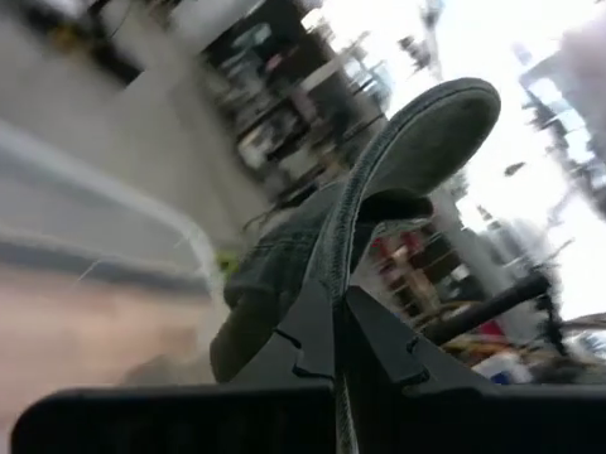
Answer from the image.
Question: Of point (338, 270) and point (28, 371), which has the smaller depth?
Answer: point (338, 270)

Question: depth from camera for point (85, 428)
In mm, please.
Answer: 36

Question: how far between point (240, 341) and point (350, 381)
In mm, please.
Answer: 59

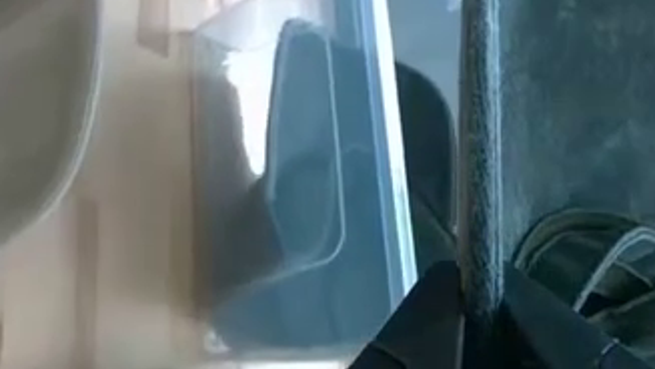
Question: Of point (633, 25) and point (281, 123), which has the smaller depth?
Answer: point (633, 25)

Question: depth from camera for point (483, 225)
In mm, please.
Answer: 93

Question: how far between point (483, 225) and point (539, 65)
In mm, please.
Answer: 83

